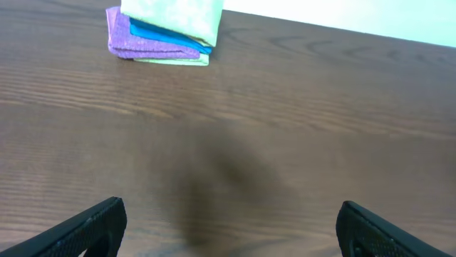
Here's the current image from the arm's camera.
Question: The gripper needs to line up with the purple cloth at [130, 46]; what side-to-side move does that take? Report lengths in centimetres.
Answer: left 16.3

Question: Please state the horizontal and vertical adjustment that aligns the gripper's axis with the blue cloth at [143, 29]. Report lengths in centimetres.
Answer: left 14.2; up 5.2

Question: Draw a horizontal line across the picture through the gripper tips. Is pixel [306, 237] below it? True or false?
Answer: true

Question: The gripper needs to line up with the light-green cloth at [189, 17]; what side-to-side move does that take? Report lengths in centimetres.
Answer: left 6.5

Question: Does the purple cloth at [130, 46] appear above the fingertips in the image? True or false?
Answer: true

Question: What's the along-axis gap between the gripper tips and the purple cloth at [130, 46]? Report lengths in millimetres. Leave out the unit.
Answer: 329

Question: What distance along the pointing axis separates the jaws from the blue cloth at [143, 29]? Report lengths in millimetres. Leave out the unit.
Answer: 342

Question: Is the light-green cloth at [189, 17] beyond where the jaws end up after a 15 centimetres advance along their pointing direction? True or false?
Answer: true

